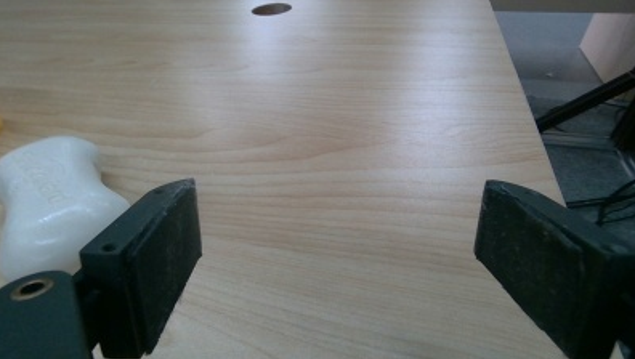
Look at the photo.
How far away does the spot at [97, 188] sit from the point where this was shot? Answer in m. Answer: 0.157 m.
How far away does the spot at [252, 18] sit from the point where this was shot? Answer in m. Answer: 0.410 m.
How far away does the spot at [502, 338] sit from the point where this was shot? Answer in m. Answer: 0.118 m.
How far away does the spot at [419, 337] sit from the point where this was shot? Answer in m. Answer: 0.120 m.
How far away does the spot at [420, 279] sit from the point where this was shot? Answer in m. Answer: 0.137 m.
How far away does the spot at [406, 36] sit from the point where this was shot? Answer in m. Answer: 0.327 m.
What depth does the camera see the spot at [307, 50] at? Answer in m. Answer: 0.320 m.
